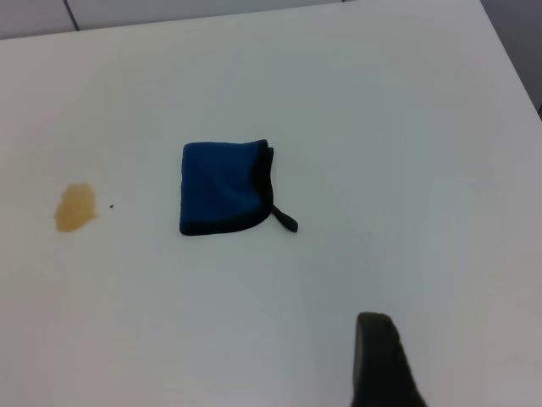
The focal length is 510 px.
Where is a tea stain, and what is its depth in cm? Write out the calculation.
Pixel: (76, 211)
Edge pixels: (57, 209), (94, 205)
Apparent size = √((94 − 57)² + (209 − 205)²) = 37 px
True size ≈ 4.3 cm
Distance = focal length × true size ÷ apparent size = 510 × 4.3 ÷ 37 = 59.3 cm
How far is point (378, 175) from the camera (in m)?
0.599
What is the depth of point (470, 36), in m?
0.725
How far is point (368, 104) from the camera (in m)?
0.665
